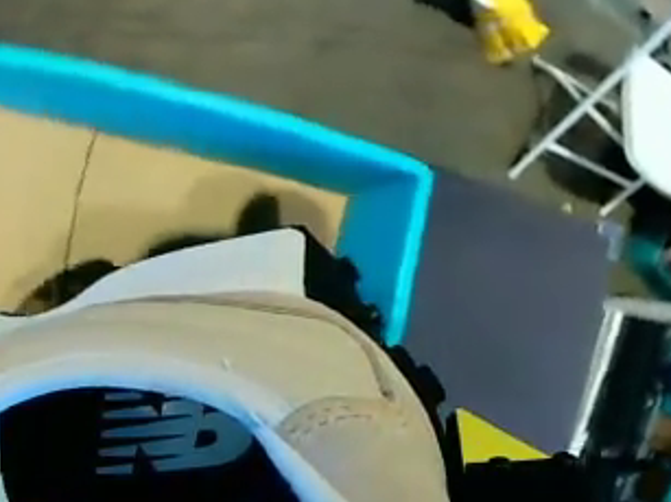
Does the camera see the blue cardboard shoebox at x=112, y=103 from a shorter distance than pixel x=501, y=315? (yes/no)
Yes
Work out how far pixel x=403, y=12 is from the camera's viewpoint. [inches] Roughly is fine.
The camera is 47 inches from pixel x=403, y=12.
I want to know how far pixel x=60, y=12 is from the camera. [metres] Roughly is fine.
That's 0.95 metres.
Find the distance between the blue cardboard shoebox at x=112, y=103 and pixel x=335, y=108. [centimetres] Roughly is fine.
Approximately 98 centimetres.
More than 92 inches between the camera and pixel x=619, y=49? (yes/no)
No
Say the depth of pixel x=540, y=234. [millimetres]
Looks like 435 millimetres.
